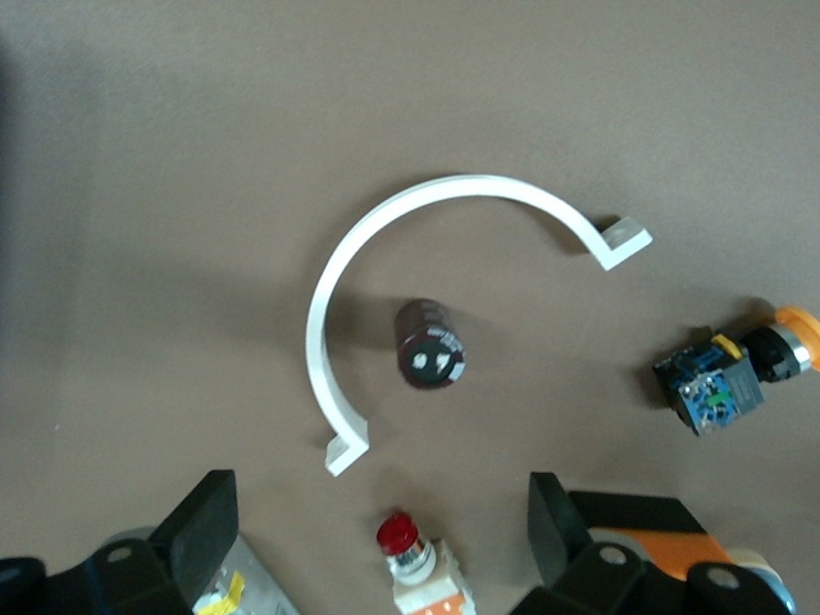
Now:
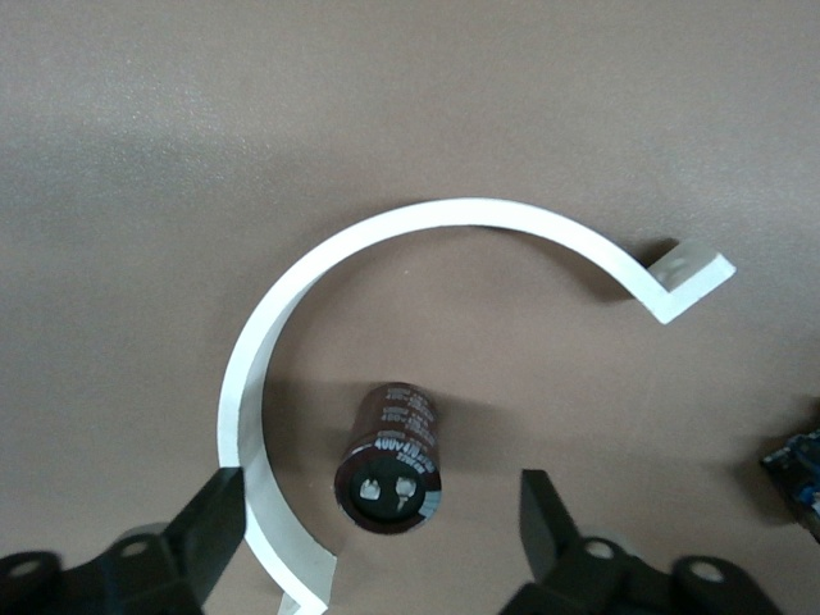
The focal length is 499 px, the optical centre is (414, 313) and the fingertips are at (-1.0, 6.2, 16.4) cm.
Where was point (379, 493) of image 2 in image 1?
[425, 363]
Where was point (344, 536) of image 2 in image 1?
[374, 405]
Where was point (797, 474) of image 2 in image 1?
[672, 372]
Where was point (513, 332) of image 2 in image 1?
[507, 270]
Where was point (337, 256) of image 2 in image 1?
[401, 211]
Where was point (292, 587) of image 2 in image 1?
[345, 433]
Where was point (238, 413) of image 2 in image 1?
[324, 311]
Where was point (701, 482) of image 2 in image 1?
[614, 379]
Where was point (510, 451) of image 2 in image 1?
[496, 352]
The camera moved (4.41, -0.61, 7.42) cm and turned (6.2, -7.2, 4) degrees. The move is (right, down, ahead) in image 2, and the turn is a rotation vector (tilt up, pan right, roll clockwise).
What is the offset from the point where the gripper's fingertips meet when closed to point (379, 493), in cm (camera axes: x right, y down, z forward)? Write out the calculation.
Same point in image 1: (425, 363)
Lens distortion: small
With the camera's turn undone = (425, 363) rotated by (-6.2, 7.2, -4) degrees = (494, 416)
Shift in x = 494 − 379 = 115 px
Pixels from centre = 494 − 414 = 80 px
Depth = (focal length × move right − pixels from centre × move ahead) ÷ shift = (499 × 4.41 − 80 × 7.42) ÷ 115 = (2200.59 − 593.6) ÷ 115 = 1606.99 ÷ 115 = 14.0 cm
Right of the camera = (x − centre x) × depth ÷ focal length = (379 − 414) × 14.0 ÷ 499 = -1.0 cm
Down from the camera = (y − centre y) × depth ÷ focal length = (493 − 313) × 14.0 ÷ 499 = 5.1 cm
Offset = (right, down, depth) − fingertips = (-1.0, 5.1, 14.0) − (-1.0, 6.2, 16.4) = (0.0, -1.1, -2.4) cm
Between the fingers? maybe
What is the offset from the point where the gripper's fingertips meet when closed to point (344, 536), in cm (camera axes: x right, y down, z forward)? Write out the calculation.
Same point in image 1: (374, 405)
Lens distortion: small
With the camera's turn undone = (374, 405) rotated by (-6.2, 7.2, -4) degrees = (445, 462)
Shift in x = 445 − 344 = 101 px
Pixels from centre = 445 − 414 = 31 px
Depth = (focal length × move right − pixels from centre × move ahead) ÷ shift = (499 × 4.41 − 31 × 7.42) ÷ 101 = (2200.59 − 230.02) ÷ 101 = 1970.57 ÷ 101 = 19.5 cm
Right of the camera = (x − centre x) × depth ÷ focal length = (344 − 414) × 19.5 ÷ 499 = -2.7 cm
Down from the camera = (y − centre y) × depth ÷ focal length = (536 − 313) × 19.5 ÷ 499 = 8.7 cm
Offset = (right, down, depth) − fingertips = (-2.7, 8.7, 19.5) − (-1.0, 6.2, 16.4) = (-1.7, 2.5, 3.1) cm
Between the fingers? no
